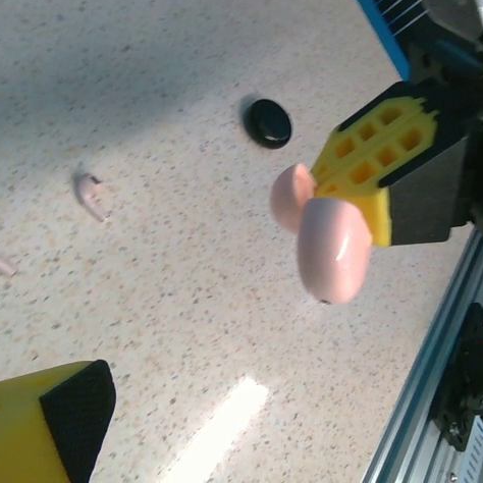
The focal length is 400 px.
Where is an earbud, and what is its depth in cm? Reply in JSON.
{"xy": [88, 184], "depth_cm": 25.8}
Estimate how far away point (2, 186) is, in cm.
23.7
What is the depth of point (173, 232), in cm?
30.2
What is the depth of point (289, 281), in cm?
36.4
